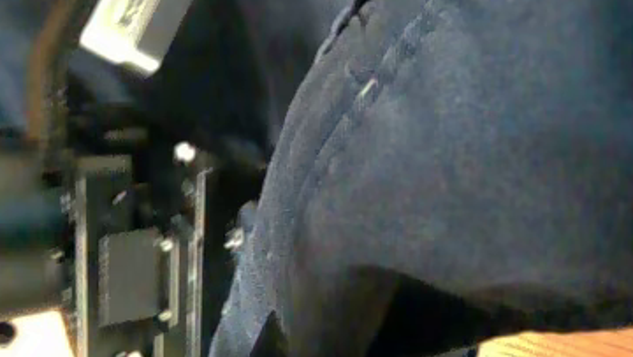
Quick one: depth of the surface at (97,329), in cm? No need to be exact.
16 centimetres
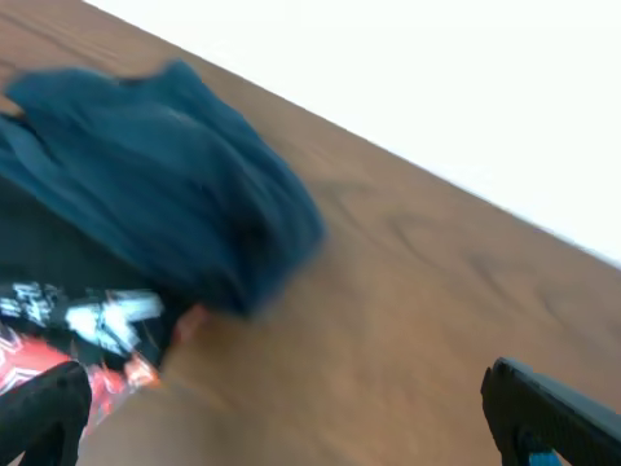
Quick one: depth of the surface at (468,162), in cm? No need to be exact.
50 centimetres
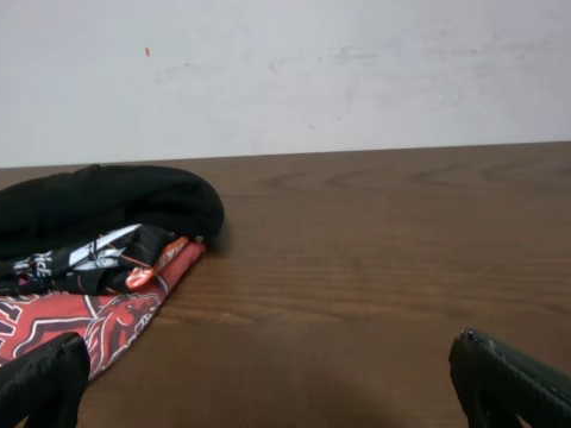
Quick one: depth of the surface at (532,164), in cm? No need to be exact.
54 centimetres
